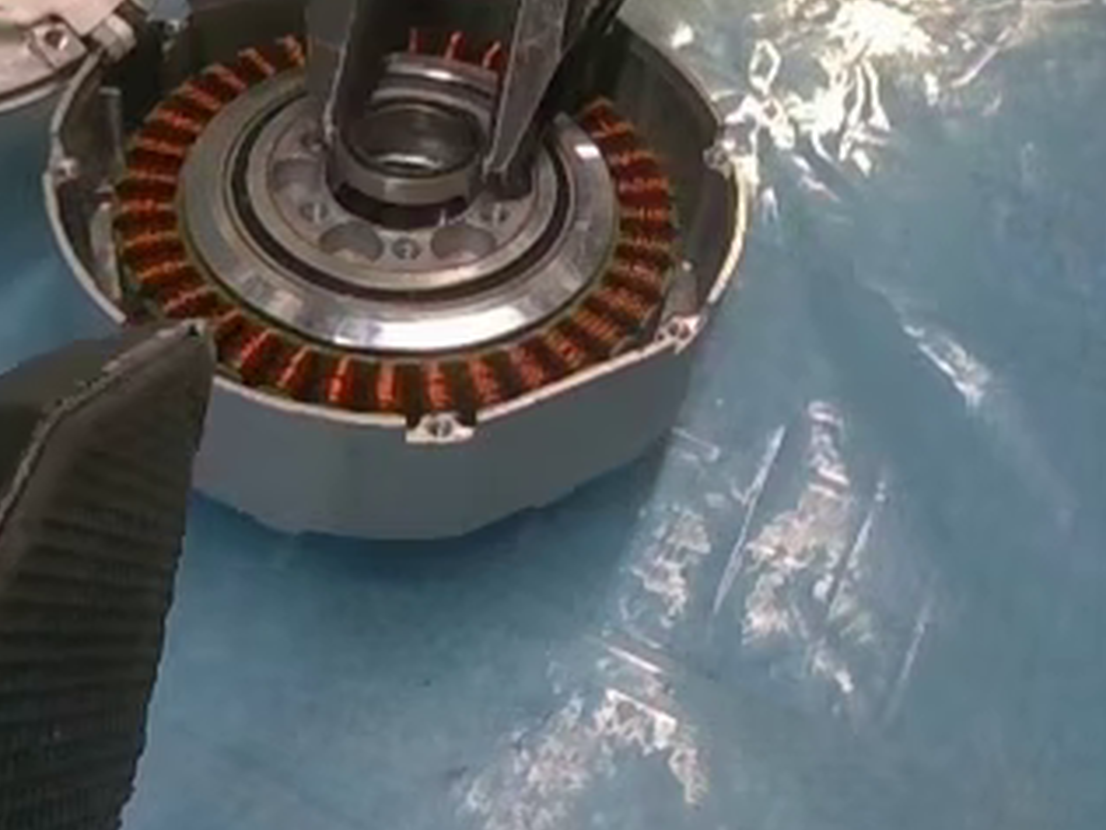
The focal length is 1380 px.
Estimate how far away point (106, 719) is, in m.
0.079
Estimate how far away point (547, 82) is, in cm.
18.8
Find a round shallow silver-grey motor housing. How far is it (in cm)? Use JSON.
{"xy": [439, 365], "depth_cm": 17.3}
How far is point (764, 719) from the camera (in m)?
0.179
